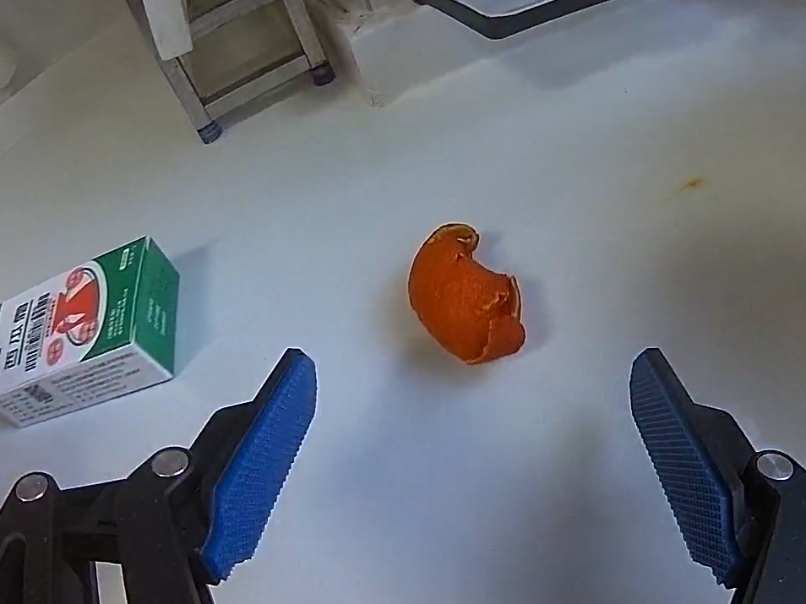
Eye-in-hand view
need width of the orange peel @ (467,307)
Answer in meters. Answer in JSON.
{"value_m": 0.026}
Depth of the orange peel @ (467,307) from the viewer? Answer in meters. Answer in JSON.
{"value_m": 0.138}
